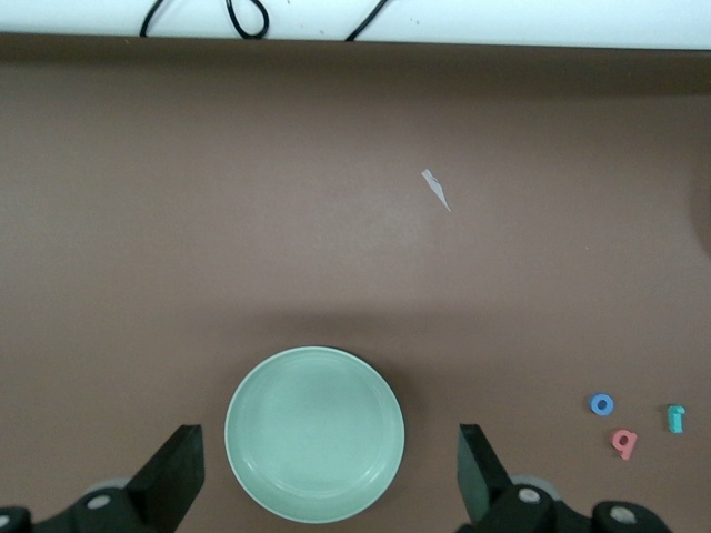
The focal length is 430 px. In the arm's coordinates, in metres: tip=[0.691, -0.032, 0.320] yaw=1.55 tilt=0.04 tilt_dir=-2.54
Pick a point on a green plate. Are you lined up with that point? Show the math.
Green plate: at (314, 433)
Going straight down, the gripper lands at: (357, 310)
Gap right in the picture ≈ -0.052 m
Gap up in the picture ≈ -0.141 m
Picture right, in the arm's axes = (cos(yaw), sin(yaw)) = (cos(1.55), sin(1.55)) = (0.021, 1.000)
Picture up, in the arm's axes = (-sin(yaw), cos(yaw)) = (-1.000, 0.021)
Move = gap right × picture right + gap up × picture up = -0.052 × (0.021, 1.000) + (-0.141) × (-1.000, 0.021) = (0.140, -0.055) m
New position = tip + move = (0.691, -0.032) + (0.140, -0.055) = (0.831, -0.087) m
Distance to move = √(0.140² + (-0.055)²) = 0.150 m
Lined up (within 0.02 m)? 0.150 ≥ 0.02, so no
